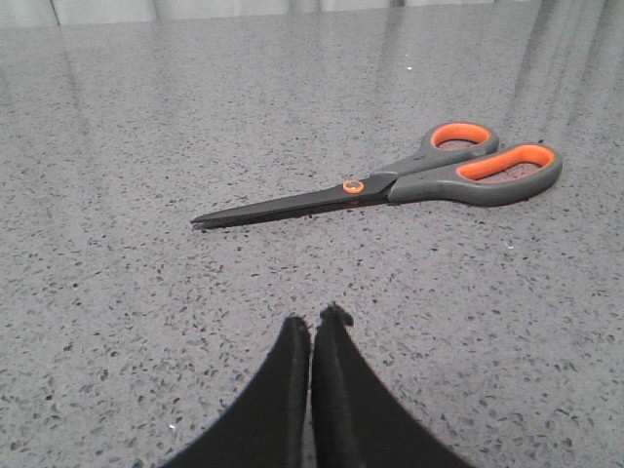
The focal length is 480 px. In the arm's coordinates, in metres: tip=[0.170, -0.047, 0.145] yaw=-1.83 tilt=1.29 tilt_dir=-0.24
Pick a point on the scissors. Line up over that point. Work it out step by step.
Scissors: pixel (443, 171)
Where the gripper would land: (310, 440)
Gap right in the picture: about 0.068 m
Gap up in the picture: about 0.141 m
Picture right, in the arm's axes = (cos(yaw), sin(yaw)) = (cos(-1.83), sin(-1.83)) = (-0.256, -0.967)
Picture up, in the arm's axes = (-sin(yaw), cos(yaw)) = (0.967, -0.256)
Move = gap right * picture right + gap up * picture up = 0.068 * (-0.256, -0.967) + 0.141 * (0.967, -0.256) = (0.119, -0.102) m
Goal = tip + move = (0.170, -0.047) + (0.119, -0.102) = (0.289, -0.149) m
Length of the move = sqrt(0.119^2 + (-0.102)^2) = 0.157 m
Lined up before moving (within 0.02 m)? 0.157 >= 0.02, so no
